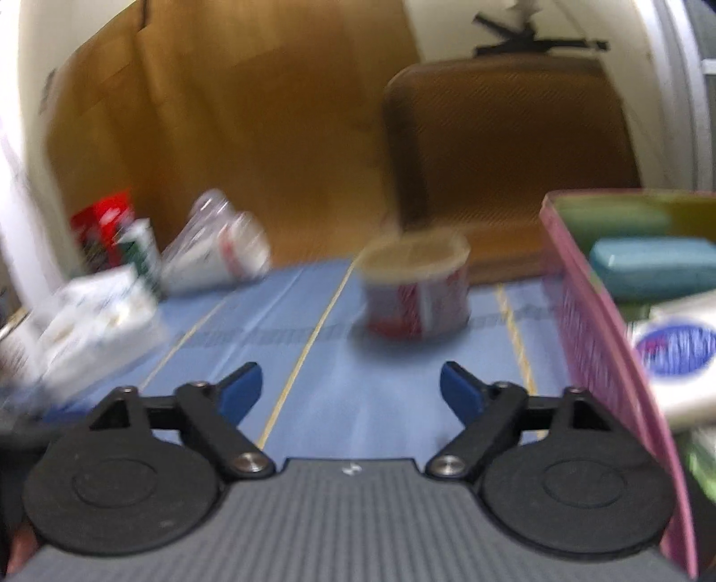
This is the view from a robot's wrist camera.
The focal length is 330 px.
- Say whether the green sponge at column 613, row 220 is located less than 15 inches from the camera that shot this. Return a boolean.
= true
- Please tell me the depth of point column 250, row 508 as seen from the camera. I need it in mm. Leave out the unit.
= 42
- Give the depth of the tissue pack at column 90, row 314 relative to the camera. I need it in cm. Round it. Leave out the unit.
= 26
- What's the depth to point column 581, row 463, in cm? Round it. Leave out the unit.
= 5
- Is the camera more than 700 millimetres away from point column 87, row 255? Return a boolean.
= false
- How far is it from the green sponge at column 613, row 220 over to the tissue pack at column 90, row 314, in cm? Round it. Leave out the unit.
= 51
